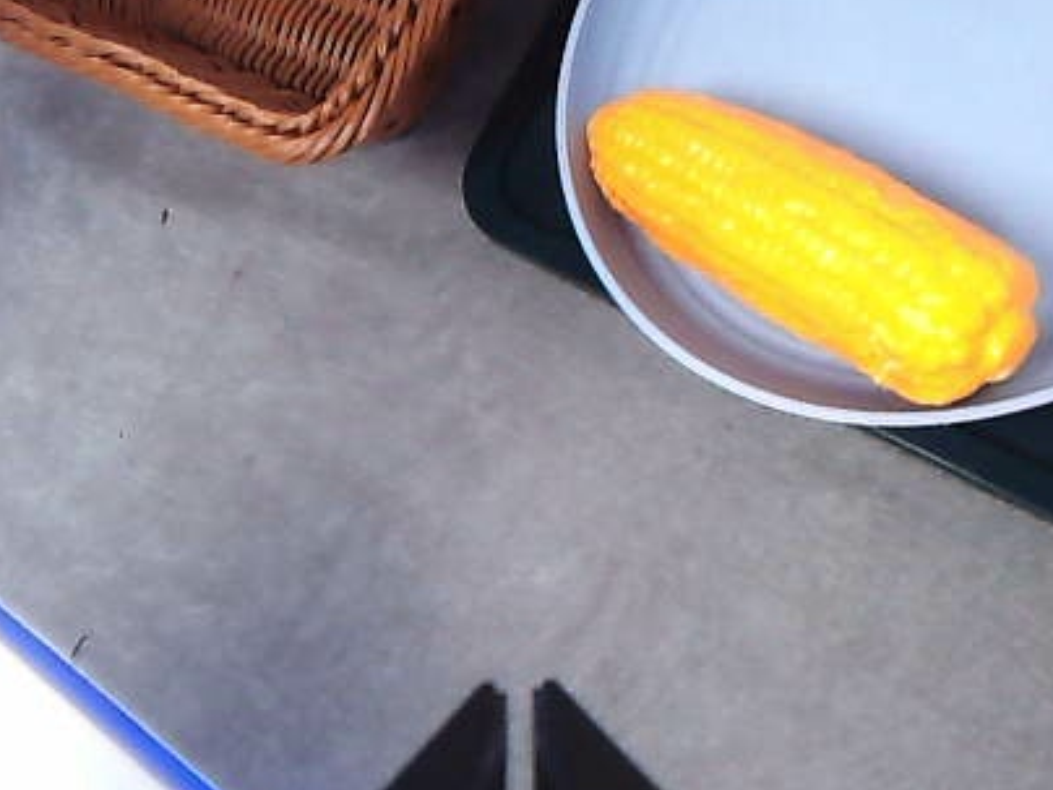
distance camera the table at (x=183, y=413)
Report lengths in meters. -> 0.415
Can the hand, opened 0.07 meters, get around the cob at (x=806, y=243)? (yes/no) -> Yes
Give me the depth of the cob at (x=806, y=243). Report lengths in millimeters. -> 291
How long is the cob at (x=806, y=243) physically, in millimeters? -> 136
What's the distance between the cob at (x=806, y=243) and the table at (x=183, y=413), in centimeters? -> 23.0
